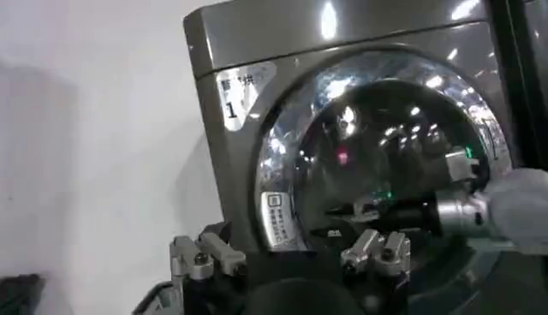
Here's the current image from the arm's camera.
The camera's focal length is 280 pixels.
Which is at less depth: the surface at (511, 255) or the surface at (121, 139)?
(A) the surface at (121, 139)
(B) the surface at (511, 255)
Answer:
B
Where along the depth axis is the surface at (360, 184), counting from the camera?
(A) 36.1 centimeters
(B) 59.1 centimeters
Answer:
B
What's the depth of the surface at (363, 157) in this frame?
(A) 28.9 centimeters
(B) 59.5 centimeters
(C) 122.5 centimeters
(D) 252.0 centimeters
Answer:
B
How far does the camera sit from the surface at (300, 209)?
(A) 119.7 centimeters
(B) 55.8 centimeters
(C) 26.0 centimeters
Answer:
B
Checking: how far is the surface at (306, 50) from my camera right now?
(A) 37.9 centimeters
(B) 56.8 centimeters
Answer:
B
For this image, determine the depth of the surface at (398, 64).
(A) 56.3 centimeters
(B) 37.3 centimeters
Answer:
A
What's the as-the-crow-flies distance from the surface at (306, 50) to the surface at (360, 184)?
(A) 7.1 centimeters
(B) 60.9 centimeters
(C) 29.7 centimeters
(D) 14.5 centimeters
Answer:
C
